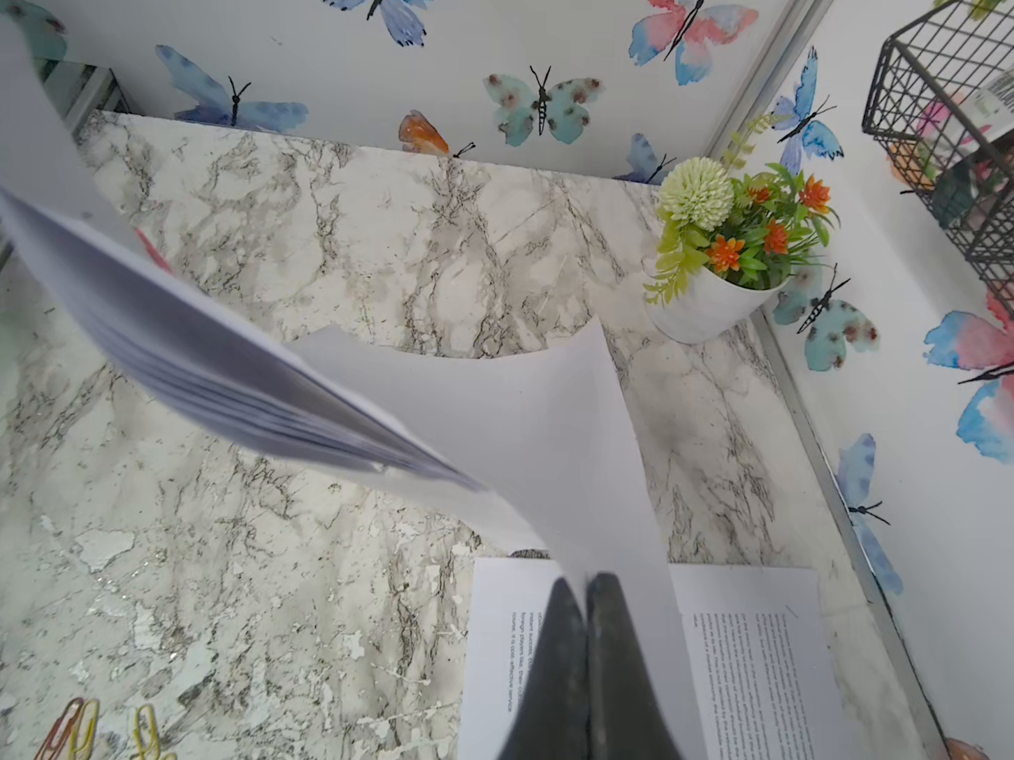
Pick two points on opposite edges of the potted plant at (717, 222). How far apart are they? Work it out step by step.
Real size ≈ 14.3 cm
Edge pixels: (678, 165), (769, 296)
Size in the image = sqrt((769 - 678)^2 + (296 - 165)^2) = 160 px
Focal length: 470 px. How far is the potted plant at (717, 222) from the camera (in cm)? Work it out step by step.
Distance from the camera = focal length * real size / size in the image = 470 * 14.3 / 160 = 42.0 cm
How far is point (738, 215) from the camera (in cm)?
42.3
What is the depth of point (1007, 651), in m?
0.360
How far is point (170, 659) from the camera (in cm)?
27.9
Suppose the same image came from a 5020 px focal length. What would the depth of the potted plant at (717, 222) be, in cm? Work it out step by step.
Distance from the camera = focal length * real size / size in the image = 5020 * 14.3 / 160 = 448.7 cm
